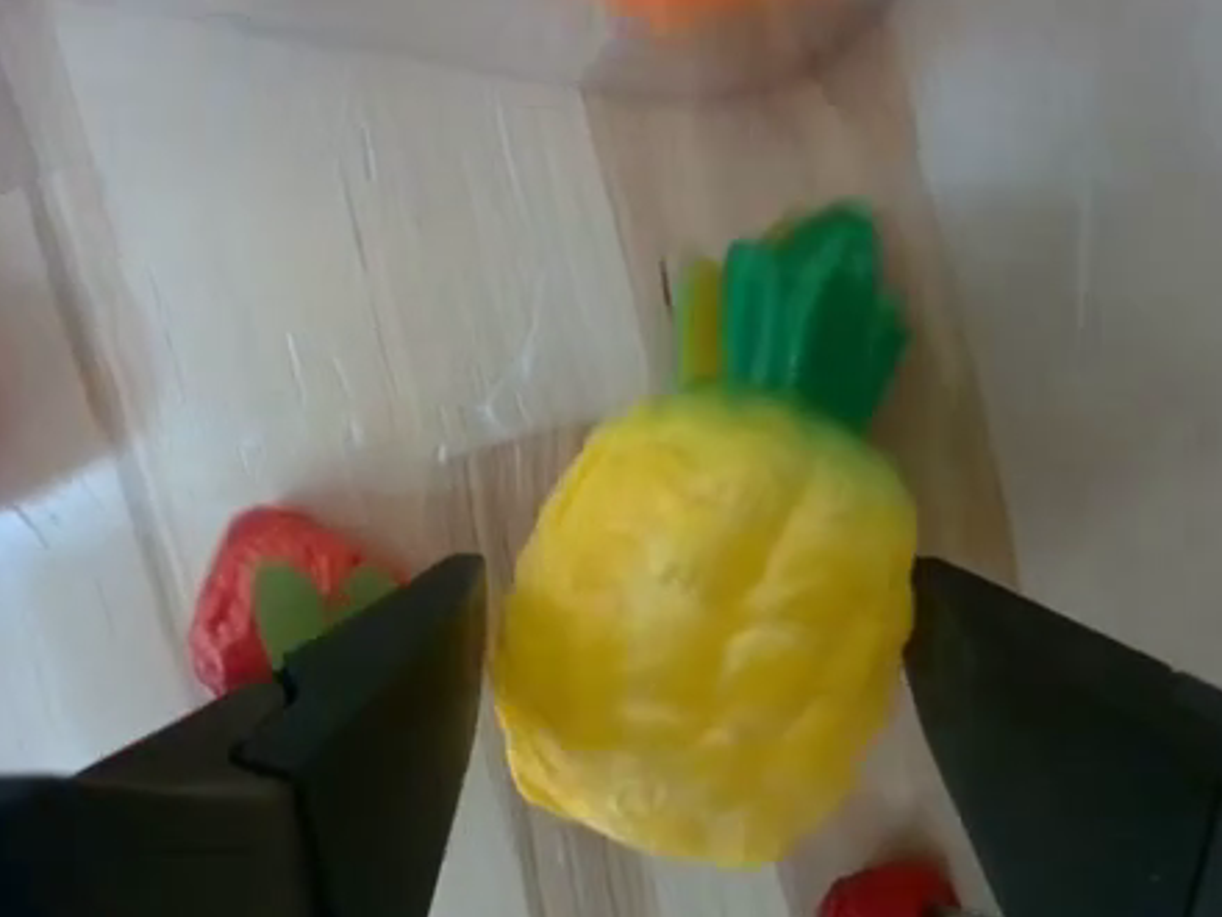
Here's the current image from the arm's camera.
Locate the yellow toy pineapple first; is the leafy strawberry at pixel (293, 579) on its left or right side in the image?
left
Please say whether the yellow toy pineapple is too wide for gripper fingers that open to 9 cm.
no
